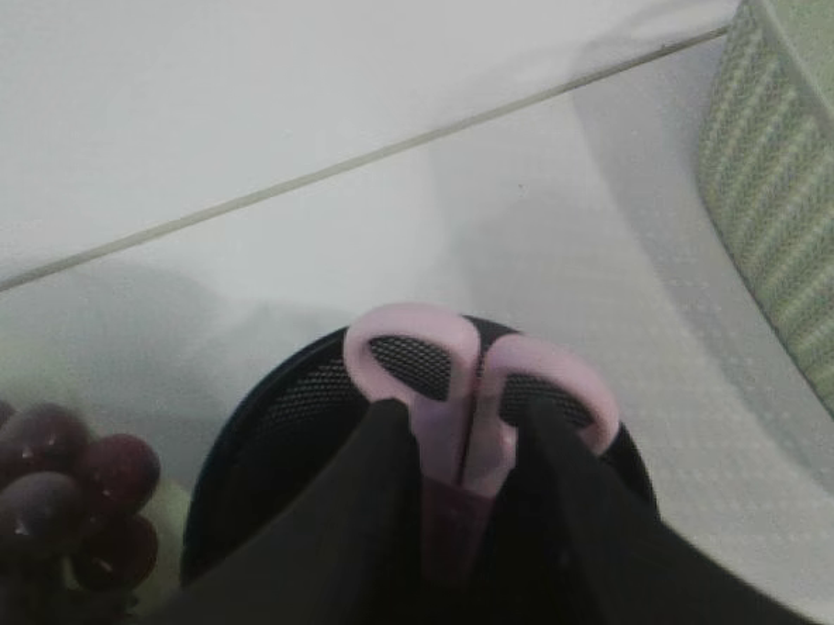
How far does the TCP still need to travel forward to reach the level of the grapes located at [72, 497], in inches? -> 0.5 in
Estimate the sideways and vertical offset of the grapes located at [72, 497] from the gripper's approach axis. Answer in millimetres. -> Left 79 mm, then down 22 mm
